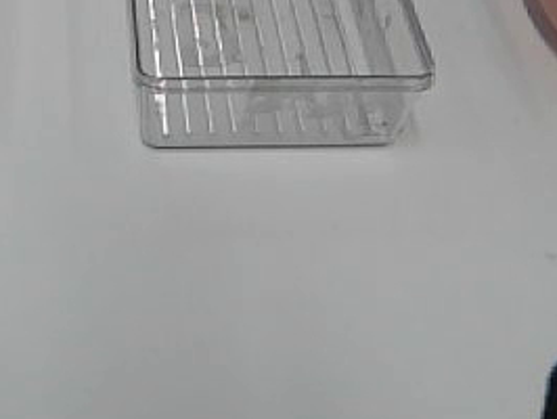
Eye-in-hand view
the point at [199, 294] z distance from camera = 0.429 meters
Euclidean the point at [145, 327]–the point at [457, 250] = 0.142 meters
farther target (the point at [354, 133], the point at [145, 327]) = the point at [354, 133]
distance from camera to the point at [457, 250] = 0.465 meters
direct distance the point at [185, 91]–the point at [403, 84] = 0.096 meters
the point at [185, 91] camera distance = 0.457 meters
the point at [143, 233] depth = 0.444 meters
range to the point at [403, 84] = 0.470 meters
